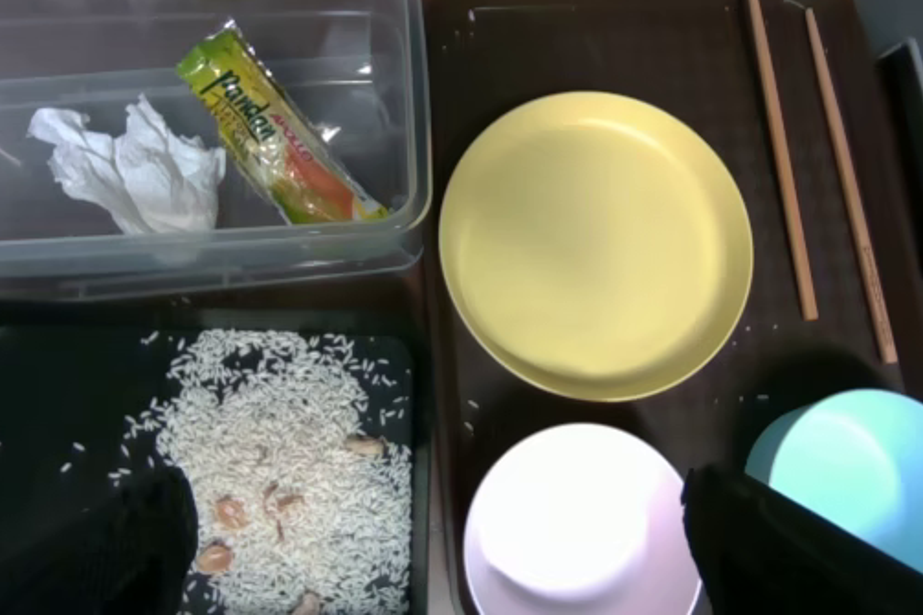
Query: How far does the arm still need to advance before the fingertips are even with the white tissue near (147,175)? Roughly is fine.
Result: 248 mm
Query: vertical offset, wrist-cam image, gripper line to the white bowl near (575,544)
Roughly is fine.
Result: Down: 199 mm
Query: Tell me the gap between the fingertips and the yellow plate near (597,239). Roughly is fine.
Result: 293 mm
Query: Is the target, the snack wrapper near (287,162), left or right of where the fingers are?
Result: Left
Query: So how far away from us is the light blue bowl near (861,456) in this picture? Roughly is fine.
Result: 342 mm
Query: if the hand moves 200 mm straight ahead, does it still fall short of the snack wrapper near (287,162)
True or false?
Result: True
Query: For alignment with the light blue bowl near (861,456), would you move the gripper left or right?
Result: Right
Query: The gripper must shift which way to line up with the white bowl near (575,544), left or right?
Result: Right
